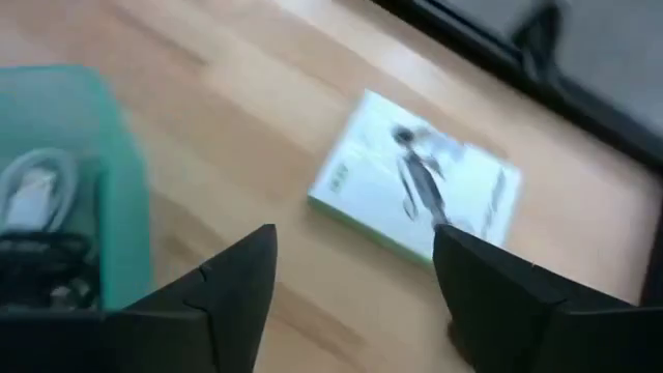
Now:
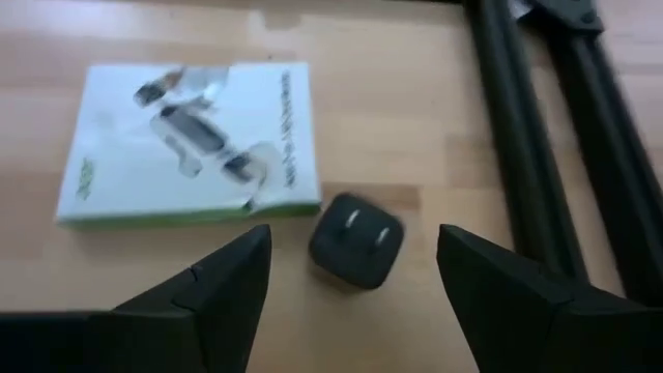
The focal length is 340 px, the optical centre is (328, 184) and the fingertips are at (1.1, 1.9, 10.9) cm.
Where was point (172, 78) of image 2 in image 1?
[422, 132]
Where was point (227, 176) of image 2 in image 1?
[433, 234]
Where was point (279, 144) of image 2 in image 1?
[478, 230]
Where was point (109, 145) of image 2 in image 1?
[363, 163]
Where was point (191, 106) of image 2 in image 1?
[428, 163]
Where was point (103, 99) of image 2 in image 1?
[370, 122]
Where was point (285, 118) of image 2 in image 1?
[490, 210]
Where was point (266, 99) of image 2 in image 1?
[481, 187]
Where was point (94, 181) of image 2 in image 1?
[346, 184]
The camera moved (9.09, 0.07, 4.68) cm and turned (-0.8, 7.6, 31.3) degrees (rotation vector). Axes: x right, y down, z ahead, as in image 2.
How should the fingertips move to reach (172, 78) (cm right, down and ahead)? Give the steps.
Match in image 1: (422, 132)
Lens distortion: small
Without the rotation = (422, 132) rotated by (0.8, -7.6, -31.3) degrees = (336, 100)
Shift in x = 336 - 172 = 164 px
Pixels from centre = 336 - 328 = 8 px
Depth = (focal length * move right - pixels from centre * move ahead) / shift = (340 * 9.09 - 8 * 4.68) / 164 = (3090.6 - 37.44) / 164 = 3053.16 / 164 = 18.6 cm
Right of the camera = (x - centre x) * depth / focal length = (172 - 328) * 18.6 / 340 = -8.5 cm
Down from the camera = (y - centre y) * depth / focal length = (78 - 184) * 18.6 / 340 = -5.8 cm
Offset = (right, down, depth) - fingertips = (-8.5, -5.8, 18.6) - (1.1, 1.9, 10.9) = (-9.6, -7.7, 7.7) cm
Between the fingers? no
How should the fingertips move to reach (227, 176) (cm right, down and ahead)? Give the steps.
Match in image 1: (433, 234)
Lens distortion: small
Without the rotation = (433, 234) rotated by (0.8, -7.6, -31.3) degrees = (396, 180)
Shift in x = 396 - 227 = 169 px
Pixels from centre = 396 - 328 = 68 px
Depth = (focal length * move right - pixels from centre * move ahead) / shift = (340 * 9.09 - 68 * 4.68) / 169 = (3090.6 - 318.24) / 169 = 2772.36 / 169 = 16.4 cm
Right of the camera = (x - centre x) * depth / focal length = (227 - 328) * 16.4 / 340 = -4.9 cm
Down from the camera = (y - centre y) * depth / focal length = (176 - 184) * 16.4 / 340 = -0.4 cm
Offset = (right, down, depth) - fingertips = (-4.9, -0.4, 16.4) - (1.1, 1.9, 10.9) = (-6.0, -2.3, 5.5) cm
Between the fingers? no
